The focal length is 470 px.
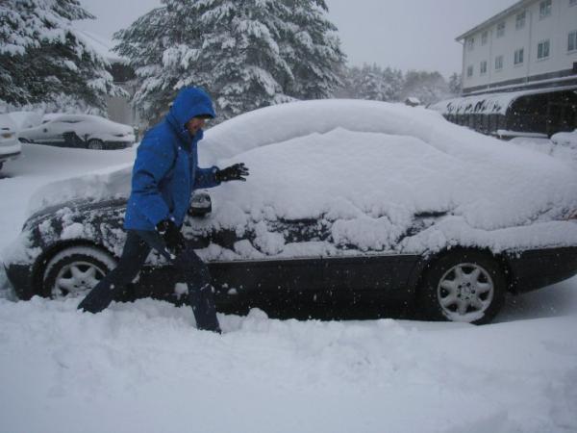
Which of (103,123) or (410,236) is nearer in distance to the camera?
(410,236)

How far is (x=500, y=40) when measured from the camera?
1382 inches

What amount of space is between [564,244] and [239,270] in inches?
91.8

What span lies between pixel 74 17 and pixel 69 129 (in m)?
7.12

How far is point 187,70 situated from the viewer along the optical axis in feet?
52.4

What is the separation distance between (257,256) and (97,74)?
11.9 metres

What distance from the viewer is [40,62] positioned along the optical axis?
39.8ft

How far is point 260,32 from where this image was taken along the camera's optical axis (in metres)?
14.2

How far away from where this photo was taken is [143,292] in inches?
131

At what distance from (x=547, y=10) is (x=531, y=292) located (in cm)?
3163

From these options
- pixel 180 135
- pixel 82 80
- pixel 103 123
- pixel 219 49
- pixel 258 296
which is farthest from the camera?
pixel 103 123

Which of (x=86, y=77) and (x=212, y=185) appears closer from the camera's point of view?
(x=212, y=185)

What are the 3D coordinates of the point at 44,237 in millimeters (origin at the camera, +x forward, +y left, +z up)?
(3289, 1723, -146)

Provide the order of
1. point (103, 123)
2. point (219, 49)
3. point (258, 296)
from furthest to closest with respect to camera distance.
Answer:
1. point (103, 123)
2. point (219, 49)
3. point (258, 296)

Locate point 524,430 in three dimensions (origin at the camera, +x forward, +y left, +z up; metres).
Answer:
(2.02, -1.02, -0.93)

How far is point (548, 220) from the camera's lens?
3.35 metres

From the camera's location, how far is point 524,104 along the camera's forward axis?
17391 millimetres

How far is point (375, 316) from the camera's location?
3.63m

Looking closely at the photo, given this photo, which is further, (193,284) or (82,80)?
(82,80)

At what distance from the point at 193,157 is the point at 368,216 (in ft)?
4.14

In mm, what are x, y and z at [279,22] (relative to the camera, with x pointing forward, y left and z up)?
(15648, 307, 6514)

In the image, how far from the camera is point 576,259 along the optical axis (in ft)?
11.1

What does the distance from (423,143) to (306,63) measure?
14530mm
